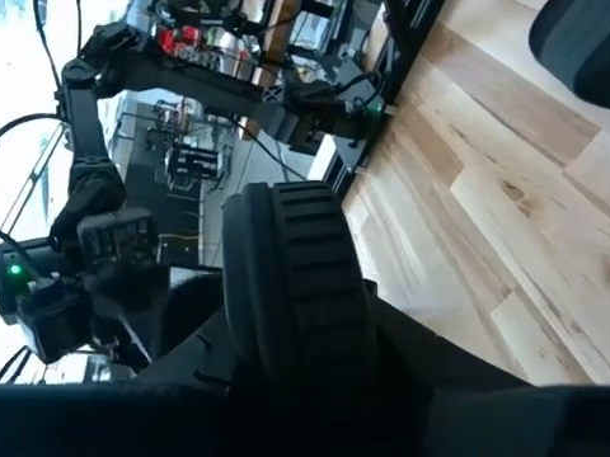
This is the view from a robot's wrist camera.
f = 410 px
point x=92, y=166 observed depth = 35.4 cm
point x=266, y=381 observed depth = 6.4 cm
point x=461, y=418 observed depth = 5.2 cm
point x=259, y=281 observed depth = 6.9 cm
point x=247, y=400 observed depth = 6.4 cm
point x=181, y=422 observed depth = 3.8 cm
